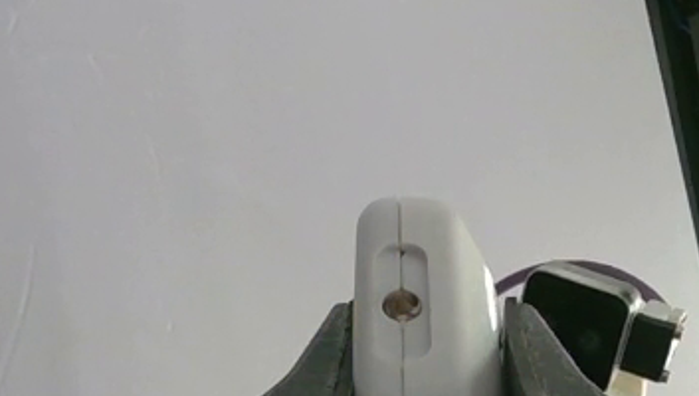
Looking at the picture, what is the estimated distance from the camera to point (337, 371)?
0.361 ft

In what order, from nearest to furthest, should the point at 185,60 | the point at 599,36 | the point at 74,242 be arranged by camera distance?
the point at 74,242, the point at 185,60, the point at 599,36

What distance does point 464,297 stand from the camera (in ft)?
0.371

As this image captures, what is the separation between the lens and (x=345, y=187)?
790 mm

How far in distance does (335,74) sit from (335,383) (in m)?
0.709

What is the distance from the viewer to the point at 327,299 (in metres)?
0.772

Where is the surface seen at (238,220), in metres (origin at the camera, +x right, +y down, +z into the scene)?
(-0.093, 0.020, 0.755)

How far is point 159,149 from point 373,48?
0.220 metres

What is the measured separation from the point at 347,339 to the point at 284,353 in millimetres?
644

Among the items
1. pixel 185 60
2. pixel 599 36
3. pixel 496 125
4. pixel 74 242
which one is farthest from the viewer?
pixel 599 36

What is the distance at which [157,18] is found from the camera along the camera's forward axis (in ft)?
2.483

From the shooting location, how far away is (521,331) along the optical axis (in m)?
0.125

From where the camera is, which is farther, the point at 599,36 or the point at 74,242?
the point at 599,36

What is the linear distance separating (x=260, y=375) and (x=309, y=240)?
0.410 ft

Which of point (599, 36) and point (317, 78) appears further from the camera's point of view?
point (599, 36)

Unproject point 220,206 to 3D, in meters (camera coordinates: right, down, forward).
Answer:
(-0.108, 0.008, 0.752)

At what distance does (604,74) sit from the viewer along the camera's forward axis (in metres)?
0.898

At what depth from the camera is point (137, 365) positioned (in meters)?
0.714

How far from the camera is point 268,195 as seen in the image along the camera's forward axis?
0.766m

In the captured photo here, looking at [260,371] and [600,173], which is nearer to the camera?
[260,371]

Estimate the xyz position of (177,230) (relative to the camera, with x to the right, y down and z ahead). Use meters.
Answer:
(-0.142, 0.028, 0.738)

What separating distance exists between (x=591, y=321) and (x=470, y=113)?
0.533m
